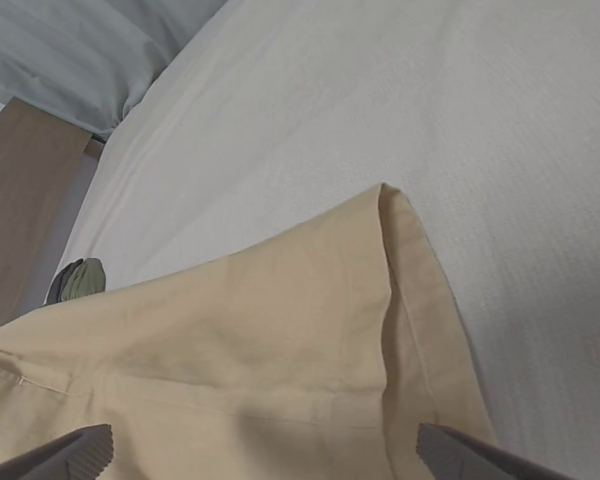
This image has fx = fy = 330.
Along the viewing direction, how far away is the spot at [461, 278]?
12.8 centimetres.
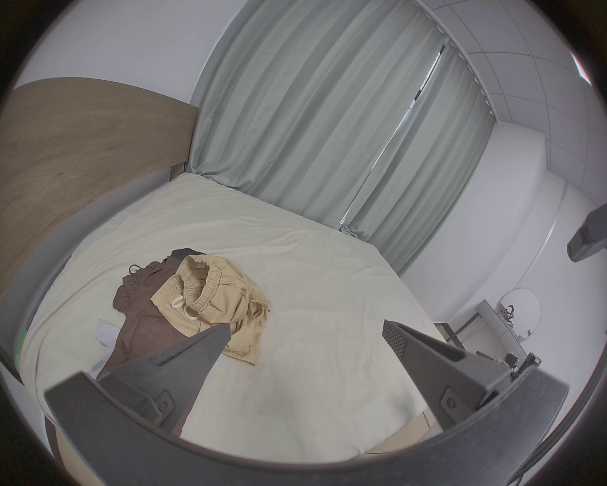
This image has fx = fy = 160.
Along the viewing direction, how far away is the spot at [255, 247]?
73.0 centimetres.
